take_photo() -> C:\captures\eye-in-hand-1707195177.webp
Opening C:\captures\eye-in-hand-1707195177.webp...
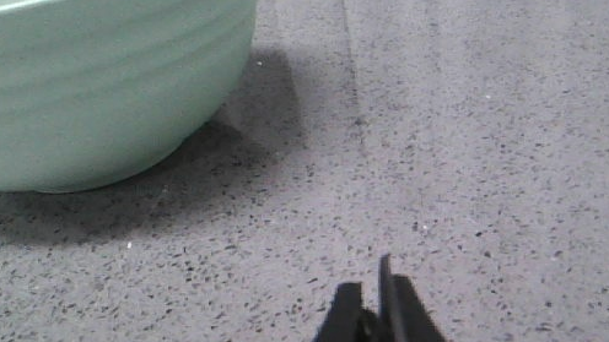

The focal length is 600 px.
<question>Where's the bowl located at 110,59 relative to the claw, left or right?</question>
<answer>Left.</answer>
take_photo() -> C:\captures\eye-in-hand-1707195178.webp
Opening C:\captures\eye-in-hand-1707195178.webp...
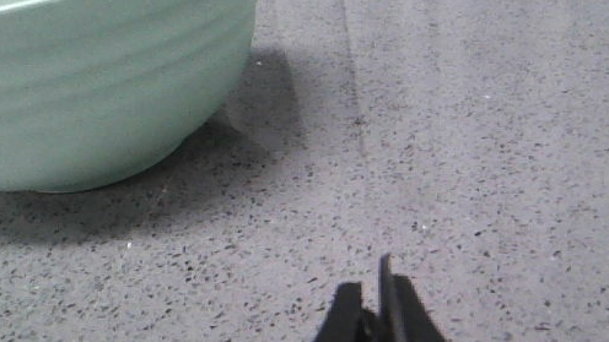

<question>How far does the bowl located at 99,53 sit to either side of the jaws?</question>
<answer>0.091 m to the left.</answer>
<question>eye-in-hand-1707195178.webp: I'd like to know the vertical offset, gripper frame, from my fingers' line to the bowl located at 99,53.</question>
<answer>0.034 m up.</answer>
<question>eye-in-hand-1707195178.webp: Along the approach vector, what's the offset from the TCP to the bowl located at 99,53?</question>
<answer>Around 0.102 m.</answer>
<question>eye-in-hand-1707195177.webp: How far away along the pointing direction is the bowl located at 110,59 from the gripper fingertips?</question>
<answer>Around 0.105 m.</answer>
